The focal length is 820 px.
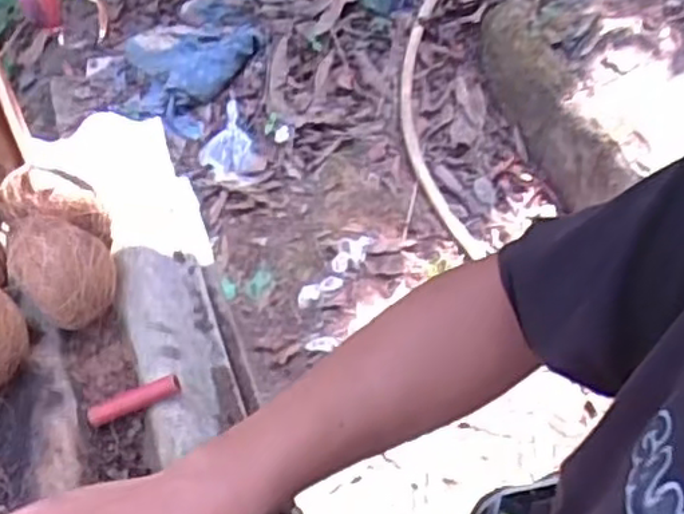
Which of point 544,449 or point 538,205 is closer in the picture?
point 544,449

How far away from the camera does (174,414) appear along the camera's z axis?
48.4 centimetres

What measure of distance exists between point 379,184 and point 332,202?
0.338ft

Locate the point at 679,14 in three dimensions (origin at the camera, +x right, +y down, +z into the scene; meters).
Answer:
(0.619, -0.446, 1.610)

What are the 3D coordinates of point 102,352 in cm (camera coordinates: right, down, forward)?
(-15.5, 6.2, 51.7)

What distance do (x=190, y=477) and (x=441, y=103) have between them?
1.474 m

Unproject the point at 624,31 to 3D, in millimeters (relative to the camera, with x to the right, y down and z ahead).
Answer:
(516, -412, 1592)

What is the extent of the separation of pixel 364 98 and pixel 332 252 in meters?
0.402

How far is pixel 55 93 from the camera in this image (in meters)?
1.765

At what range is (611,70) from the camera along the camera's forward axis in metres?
1.528

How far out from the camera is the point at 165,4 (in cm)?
184.5

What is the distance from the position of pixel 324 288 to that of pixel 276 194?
0.248 m

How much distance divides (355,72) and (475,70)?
0.820ft

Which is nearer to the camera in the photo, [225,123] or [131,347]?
[131,347]

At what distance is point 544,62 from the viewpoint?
5.198 feet

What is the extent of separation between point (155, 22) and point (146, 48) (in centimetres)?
10.0

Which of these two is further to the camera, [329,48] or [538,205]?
[329,48]

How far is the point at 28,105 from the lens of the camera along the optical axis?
1801 millimetres

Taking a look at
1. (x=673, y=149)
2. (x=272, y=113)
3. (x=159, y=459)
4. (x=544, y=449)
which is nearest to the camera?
(x=159, y=459)

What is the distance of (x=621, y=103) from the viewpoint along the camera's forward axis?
147.2 centimetres

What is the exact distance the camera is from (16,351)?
480mm

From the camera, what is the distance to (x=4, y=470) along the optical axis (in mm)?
472

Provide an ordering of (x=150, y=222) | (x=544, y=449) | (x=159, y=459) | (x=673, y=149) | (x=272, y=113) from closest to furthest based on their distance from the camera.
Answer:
(x=159, y=459) < (x=150, y=222) < (x=544, y=449) < (x=673, y=149) < (x=272, y=113)
